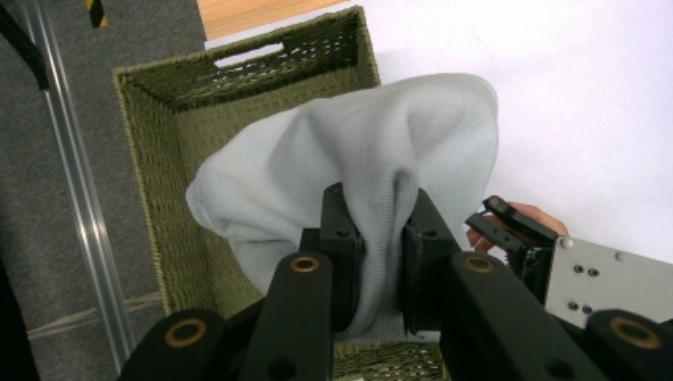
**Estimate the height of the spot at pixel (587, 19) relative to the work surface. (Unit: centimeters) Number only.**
0.0

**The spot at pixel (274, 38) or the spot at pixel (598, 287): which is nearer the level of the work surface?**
spot at pixel (274, 38)

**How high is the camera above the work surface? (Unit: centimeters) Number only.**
45.0

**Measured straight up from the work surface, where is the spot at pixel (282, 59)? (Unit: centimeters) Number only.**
6.0

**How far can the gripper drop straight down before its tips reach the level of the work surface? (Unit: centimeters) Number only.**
33.6

